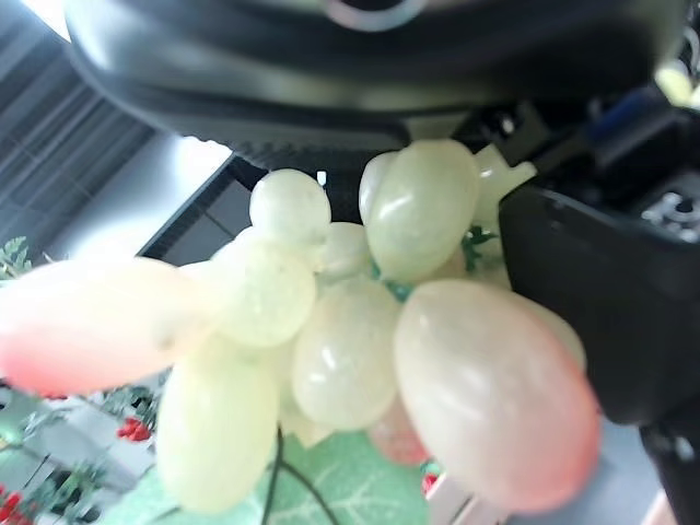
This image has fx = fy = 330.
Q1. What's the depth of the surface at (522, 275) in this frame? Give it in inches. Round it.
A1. 3 inches

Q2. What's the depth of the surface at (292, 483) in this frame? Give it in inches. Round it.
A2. 3 inches

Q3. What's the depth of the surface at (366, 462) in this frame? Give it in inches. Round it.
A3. 3 inches

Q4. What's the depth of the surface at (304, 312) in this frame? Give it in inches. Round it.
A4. 3 inches

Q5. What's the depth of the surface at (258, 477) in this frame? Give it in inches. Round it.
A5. 3 inches

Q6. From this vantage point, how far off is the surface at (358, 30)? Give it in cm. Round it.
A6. 4 centimetres

